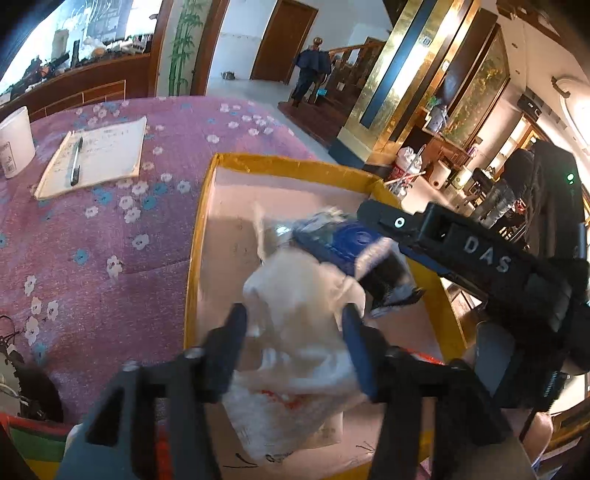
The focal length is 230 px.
**Question:** Give me the depth of point (233, 144). [cm] Tell me briefly.
**Answer:** Looks like 33.8 centimeters.

**Question:** Point (194, 113) or point (121, 337), which one's closer? Tell me briefly.
**Answer:** Point (121, 337), I think.

**Question:** Are the camera and point (389, 296) less than 40 centimeters apart?
**Answer:** yes

**Question:** Camera-to-point (176, 340) range? [cm] Tell me briefly.
**Answer:** Approximately 14.4 centimeters.

**Question:** What's the camera depth reading for point (439, 191)? [cm] Answer in a sentence.
**Answer:** It's roughly 302.1 centimeters from the lens.

**Question:** Point (285, 153) is how far from the camera? [cm] Tell me briefly.
**Answer:** About 36.5 centimeters from the camera.

